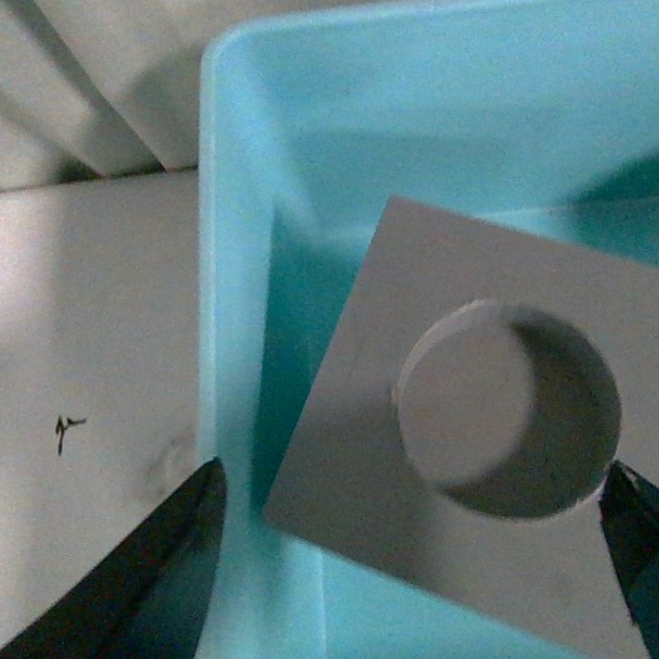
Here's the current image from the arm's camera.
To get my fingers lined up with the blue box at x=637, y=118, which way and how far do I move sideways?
Right: 85 mm.
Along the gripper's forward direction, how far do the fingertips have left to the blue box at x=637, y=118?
124 mm.
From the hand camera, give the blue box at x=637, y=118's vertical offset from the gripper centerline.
Up: 37 mm.
